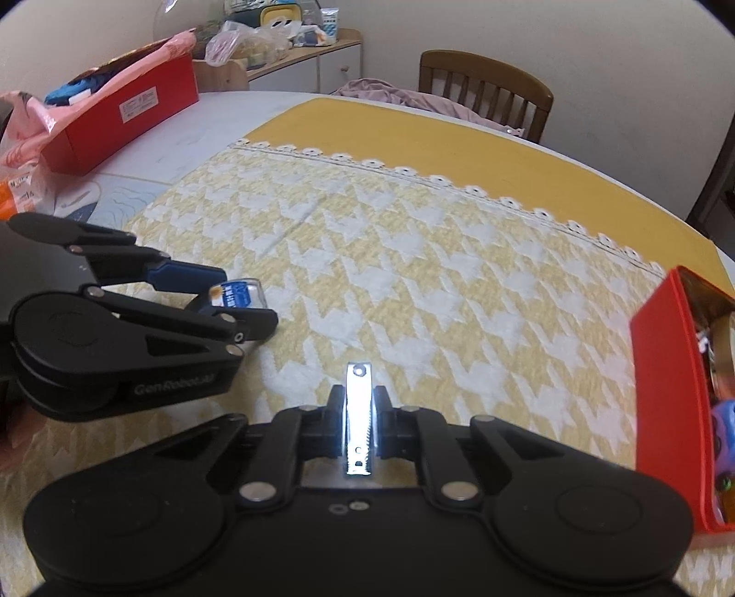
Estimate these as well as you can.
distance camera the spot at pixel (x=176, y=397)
Looking through the camera, the spot at pixel (x=176, y=397) is about 10.3 centimeters away.
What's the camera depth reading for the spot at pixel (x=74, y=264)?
From where the picture was taken, the spot at pixel (x=74, y=264) is about 10.3 centimeters away.
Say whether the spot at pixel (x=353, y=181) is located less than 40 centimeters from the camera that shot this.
yes
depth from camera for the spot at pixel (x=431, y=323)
The picture puts the spot at pixel (x=431, y=323) at a depth of 20.7 centimeters.
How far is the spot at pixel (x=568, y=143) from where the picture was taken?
In this image, the depth of the spot at pixel (x=568, y=143) is roughly 85.7 centimeters.
